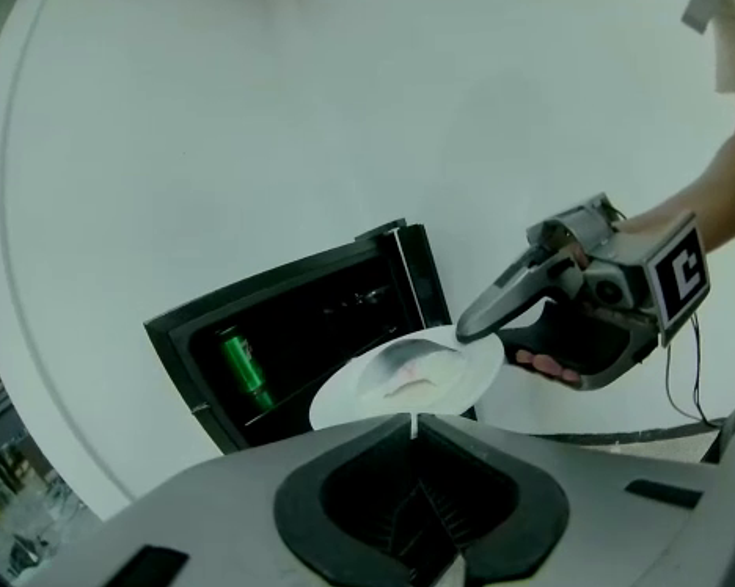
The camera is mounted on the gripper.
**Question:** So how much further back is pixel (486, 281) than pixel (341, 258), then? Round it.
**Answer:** 32 centimetres

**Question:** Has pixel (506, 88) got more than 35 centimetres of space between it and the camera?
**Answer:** yes

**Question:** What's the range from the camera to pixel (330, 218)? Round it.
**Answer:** 84 centimetres

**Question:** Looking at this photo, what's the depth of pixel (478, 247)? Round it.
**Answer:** 65 centimetres

